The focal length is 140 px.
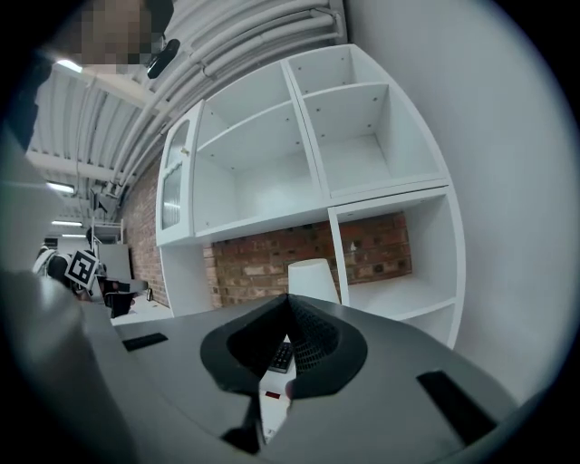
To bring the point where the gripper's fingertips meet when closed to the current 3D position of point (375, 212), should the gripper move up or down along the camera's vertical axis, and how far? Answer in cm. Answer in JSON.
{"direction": "up", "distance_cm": 9.9}

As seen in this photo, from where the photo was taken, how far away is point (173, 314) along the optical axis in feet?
1.464

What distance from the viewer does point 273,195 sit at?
22.47 inches

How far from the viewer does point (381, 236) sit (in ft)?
1.596

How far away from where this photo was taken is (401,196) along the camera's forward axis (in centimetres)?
22.1

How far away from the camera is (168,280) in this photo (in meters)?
0.471

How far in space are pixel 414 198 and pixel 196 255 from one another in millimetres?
885

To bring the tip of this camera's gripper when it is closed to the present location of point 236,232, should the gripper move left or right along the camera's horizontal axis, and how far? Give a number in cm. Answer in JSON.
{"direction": "left", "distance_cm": 16.7}

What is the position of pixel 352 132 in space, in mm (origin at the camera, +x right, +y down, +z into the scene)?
(240, -376, 435)

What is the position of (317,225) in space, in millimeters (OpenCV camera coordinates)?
(119, -22, 572)

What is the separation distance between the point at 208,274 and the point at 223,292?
0.504 feet

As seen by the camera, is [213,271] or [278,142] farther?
[213,271]

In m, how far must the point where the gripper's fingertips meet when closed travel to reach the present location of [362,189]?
0.243

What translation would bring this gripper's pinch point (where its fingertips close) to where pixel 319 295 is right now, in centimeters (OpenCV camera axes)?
(8.2, 11.0, 21.2)

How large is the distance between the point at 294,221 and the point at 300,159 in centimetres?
30.6

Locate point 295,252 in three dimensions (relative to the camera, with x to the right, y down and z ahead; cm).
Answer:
(2.8, 9.7, 59.7)

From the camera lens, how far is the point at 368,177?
0.455 m

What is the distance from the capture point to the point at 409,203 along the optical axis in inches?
9.87

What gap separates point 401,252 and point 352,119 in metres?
0.532

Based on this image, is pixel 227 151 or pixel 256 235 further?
pixel 256 235

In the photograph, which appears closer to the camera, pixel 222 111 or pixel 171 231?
pixel 171 231

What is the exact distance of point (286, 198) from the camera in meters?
0.552

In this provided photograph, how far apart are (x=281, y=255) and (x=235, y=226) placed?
32.6 cm

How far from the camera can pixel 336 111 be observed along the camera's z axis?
0.338 m

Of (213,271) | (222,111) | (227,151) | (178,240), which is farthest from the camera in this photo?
(213,271)

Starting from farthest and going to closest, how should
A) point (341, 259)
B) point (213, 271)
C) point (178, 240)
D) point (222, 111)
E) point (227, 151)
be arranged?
point (213, 271) → point (222, 111) → point (227, 151) → point (178, 240) → point (341, 259)

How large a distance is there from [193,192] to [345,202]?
1.525 feet
